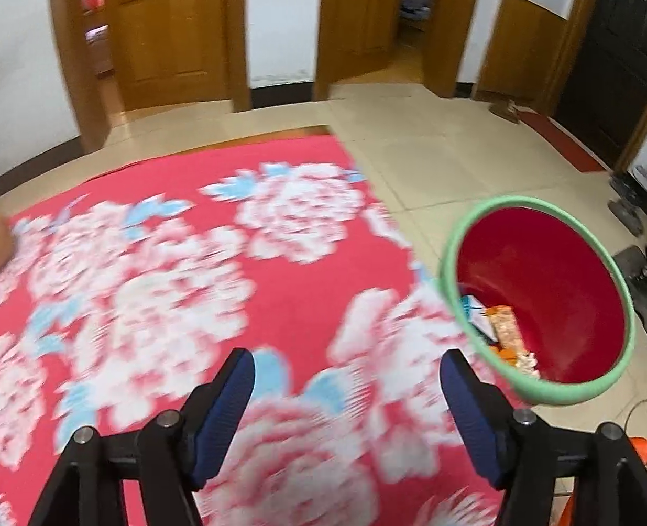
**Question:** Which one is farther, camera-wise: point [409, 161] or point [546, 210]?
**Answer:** point [409, 161]

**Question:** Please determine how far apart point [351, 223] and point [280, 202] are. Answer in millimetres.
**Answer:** 70

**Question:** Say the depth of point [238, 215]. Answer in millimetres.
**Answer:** 284

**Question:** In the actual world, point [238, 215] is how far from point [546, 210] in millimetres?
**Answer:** 353

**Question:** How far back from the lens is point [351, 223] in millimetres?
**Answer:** 281

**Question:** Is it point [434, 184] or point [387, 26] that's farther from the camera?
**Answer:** point [387, 26]

